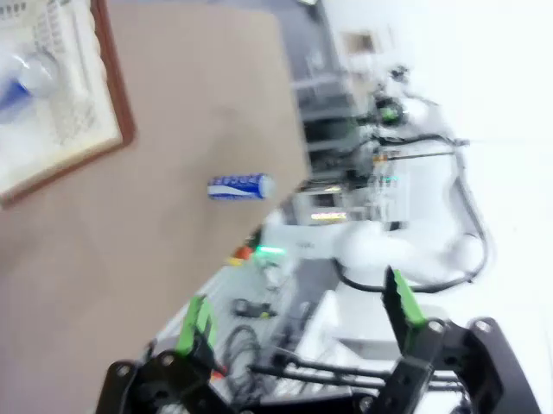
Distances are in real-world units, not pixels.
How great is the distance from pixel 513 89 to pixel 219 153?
14.733ft

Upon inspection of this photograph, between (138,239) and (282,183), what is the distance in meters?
0.54

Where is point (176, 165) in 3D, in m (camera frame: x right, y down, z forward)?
(-0.192, -0.089, 0.574)

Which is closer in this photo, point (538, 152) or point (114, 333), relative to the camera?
point (114, 333)

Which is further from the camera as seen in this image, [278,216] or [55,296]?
[278,216]

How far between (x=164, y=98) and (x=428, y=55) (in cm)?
420.5

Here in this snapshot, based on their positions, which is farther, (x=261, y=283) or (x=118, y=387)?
(x=261, y=283)

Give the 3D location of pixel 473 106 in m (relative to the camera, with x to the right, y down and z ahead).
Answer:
(2.730, -1.474, 3.619)

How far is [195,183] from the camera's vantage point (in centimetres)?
62.1

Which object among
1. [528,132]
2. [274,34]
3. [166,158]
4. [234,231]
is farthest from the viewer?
[528,132]

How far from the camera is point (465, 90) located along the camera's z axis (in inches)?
140.20

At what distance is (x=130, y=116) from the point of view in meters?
0.26

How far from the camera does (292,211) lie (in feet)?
10.14

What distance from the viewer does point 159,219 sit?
0.54 meters

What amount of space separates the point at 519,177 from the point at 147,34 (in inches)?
200.51

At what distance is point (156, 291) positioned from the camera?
521mm

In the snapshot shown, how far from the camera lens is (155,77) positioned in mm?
516

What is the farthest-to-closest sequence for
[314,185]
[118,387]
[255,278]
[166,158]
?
[314,185] → [255,278] → [166,158] → [118,387]

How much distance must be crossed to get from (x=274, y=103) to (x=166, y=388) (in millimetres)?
899

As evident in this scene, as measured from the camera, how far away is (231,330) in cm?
92.2

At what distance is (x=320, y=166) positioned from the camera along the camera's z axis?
114.12 inches

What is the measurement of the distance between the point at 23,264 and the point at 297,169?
33.78 inches

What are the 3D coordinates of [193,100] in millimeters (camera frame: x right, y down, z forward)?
(-174, -232, 610)
